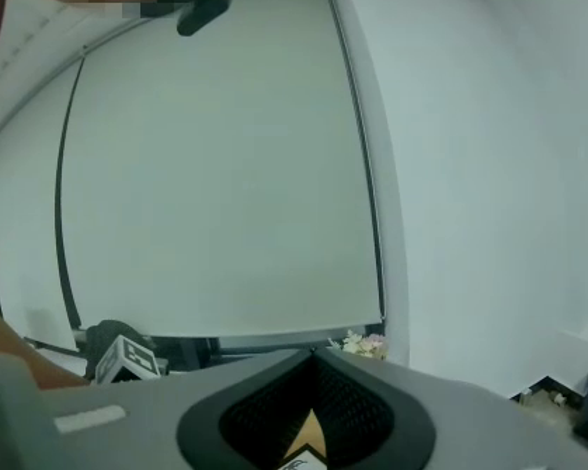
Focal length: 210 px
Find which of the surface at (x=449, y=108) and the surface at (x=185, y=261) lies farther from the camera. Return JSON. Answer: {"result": "surface at (x=185, y=261)"}
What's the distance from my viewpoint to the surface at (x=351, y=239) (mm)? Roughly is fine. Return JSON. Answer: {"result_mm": 797}
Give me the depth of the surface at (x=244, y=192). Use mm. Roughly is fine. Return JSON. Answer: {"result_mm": 823}
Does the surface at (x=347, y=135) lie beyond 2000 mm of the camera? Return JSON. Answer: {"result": false}
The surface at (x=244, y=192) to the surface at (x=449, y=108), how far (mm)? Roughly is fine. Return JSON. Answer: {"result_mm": 832}
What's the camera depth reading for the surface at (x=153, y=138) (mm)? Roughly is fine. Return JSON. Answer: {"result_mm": 856}
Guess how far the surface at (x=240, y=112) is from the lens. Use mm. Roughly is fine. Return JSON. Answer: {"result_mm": 830}
